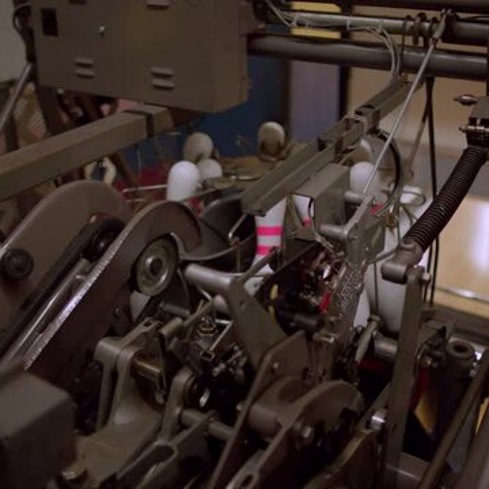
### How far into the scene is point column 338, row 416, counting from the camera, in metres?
Depth: 1.567 m.

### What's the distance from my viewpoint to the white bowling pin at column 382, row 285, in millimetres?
About 2277 mm.

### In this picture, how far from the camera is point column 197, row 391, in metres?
Maybe 1.530 m.

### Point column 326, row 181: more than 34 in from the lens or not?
yep

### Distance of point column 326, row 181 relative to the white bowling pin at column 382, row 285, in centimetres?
Close to 68.9 cm.

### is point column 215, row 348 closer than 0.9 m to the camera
nope

